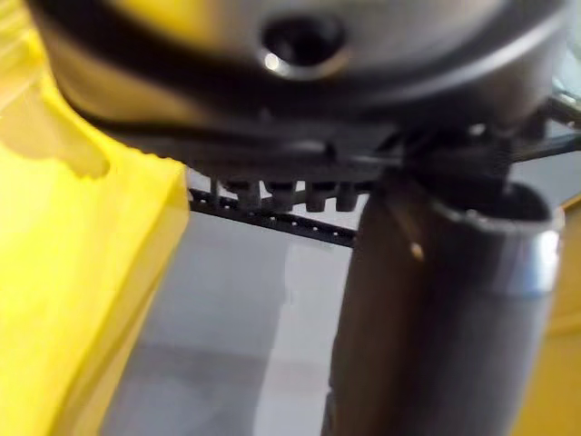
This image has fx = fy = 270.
Let me know the depth of pixel (x=102, y=317).
1) 105 millimetres
2) 179 millimetres
3) 517 millimetres
4) 304 millimetres
Answer:
4
What's the camera depth reading for pixel (x=121, y=78)?
1) 20 millimetres
2) 10 millimetres
3) 5 millimetres
4) 43 millimetres
Answer:
4
Tell me whether pixel (x=43, y=72) is closer to the camera than pixel (x=268, y=26).
1) No
2) Yes
Answer:
1
Which of these two is further from the camera: pixel (x=84, y=202), pixel (x=72, y=46)?
1) pixel (x=72, y=46)
2) pixel (x=84, y=202)
Answer:
2
How far would I have to move to get from pixel (x=121, y=78) to pixel (x=43, y=72) in a straight line?
1) 380 millimetres
2) 174 millimetres
Answer:
2
Determine the distance from pixel (x=102, y=317) to pixel (x=72, y=46).
1) 347 millimetres
2) 54 millimetres
3) 186 millimetres
4) 100 millimetres
Answer:
1
